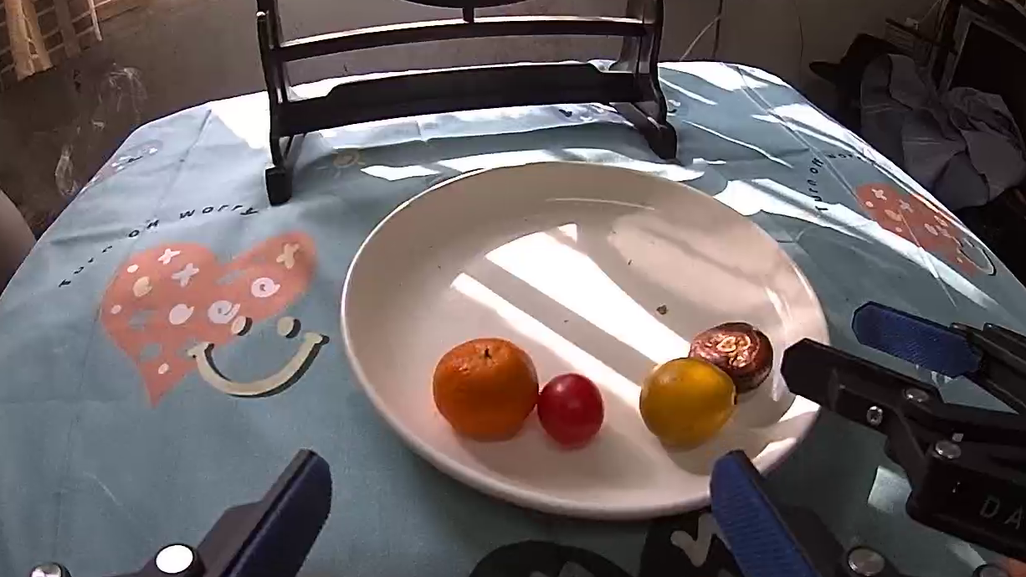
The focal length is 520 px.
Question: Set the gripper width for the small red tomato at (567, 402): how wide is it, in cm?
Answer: 3.0 centimetres

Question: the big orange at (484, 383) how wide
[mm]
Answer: 44 millimetres

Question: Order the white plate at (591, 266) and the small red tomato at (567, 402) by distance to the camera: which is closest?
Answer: The small red tomato

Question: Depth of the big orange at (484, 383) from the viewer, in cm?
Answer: 20.4 centimetres

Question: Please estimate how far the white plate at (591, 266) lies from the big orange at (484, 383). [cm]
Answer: 13.5 centimetres

